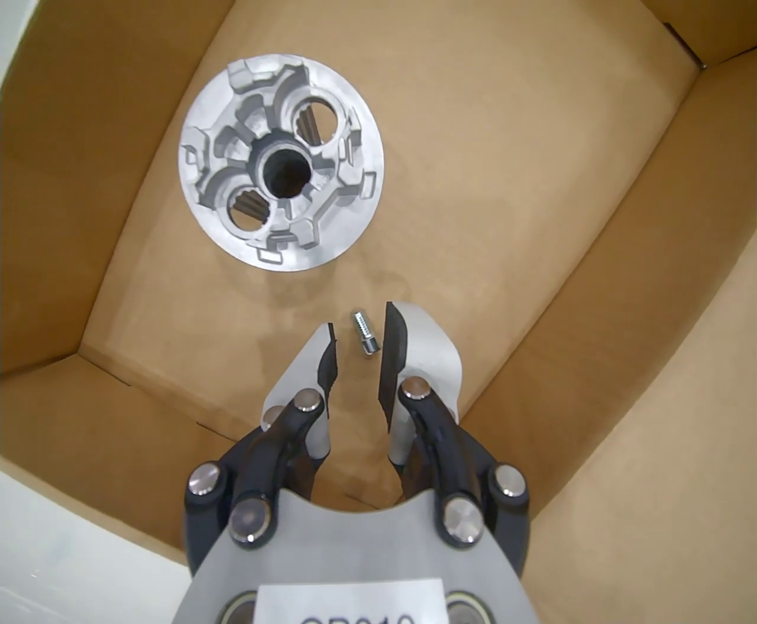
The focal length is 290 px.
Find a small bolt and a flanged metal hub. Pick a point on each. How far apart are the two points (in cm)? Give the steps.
Small bolt: at (364, 338), depth ~ 14.2 cm
Flanged metal hub: at (280, 176), depth ~ 8.3 cm
Offset across the image ~ 5.9 cm
Depth offset = 14.2 - 8.3 = 5.9 cm
Total distance = sqrt(offset across the image**2 + depth offset**2) = sqrt(5.9**2 + 5.9**2) = 8.3 cm
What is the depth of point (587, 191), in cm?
13.2
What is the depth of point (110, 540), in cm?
18.1
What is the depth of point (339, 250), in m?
0.085
